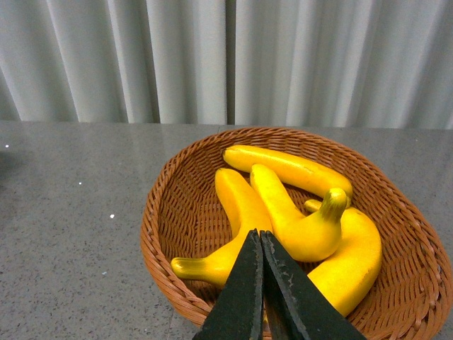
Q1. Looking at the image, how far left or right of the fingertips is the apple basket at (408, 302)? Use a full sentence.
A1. The arm's lateral step to align the jaws with the apple basket at (408, 302) is 11.8cm right.

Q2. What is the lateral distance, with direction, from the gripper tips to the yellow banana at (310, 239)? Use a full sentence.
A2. Measured left/right from the fingertips, the yellow banana at (310, 239) sits 5.7cm right.

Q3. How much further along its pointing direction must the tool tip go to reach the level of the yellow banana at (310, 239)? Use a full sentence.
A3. Along the gripper's pointing direction, the yellow banana at (310, 239) lies ahead of the fingertips by 9.0cm.

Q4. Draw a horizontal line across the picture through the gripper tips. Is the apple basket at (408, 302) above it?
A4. No.

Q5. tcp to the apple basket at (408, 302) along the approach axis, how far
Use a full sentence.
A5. Only counting the approach direction, the apple basket at (408, 302) is forward of the fingertip plane by 4.8cm.

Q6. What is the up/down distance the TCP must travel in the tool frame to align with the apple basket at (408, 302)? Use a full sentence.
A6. From the hand camera's perspective, the apple basket at (408, 302) is offset from the gripper centerline by 10.6cm down.

